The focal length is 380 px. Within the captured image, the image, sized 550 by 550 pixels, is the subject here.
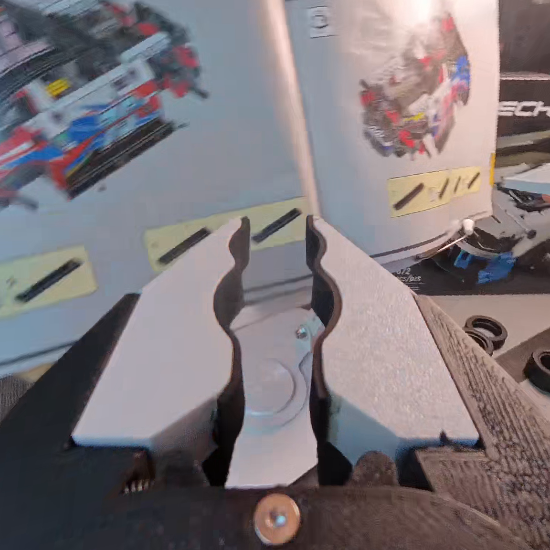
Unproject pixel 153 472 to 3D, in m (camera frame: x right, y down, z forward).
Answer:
(-0.020, 0.032, 0.066)

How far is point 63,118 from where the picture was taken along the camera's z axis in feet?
0.579

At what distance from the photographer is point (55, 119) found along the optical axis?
0.575ft

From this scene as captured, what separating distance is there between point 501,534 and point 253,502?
0.032 metres

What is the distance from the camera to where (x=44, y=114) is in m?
0.173

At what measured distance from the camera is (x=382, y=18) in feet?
0.797

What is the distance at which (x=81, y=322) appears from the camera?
193mm

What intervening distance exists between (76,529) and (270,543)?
0.025 meters

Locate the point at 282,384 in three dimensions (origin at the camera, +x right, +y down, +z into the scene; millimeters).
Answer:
(7, 102, 373)

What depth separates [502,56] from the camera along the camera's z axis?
37.5 cm

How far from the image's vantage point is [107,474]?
0.060 m

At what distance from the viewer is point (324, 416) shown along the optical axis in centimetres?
7.4

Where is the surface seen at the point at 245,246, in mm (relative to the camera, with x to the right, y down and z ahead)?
(-10, -10, 130)

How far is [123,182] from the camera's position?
0.191 metres
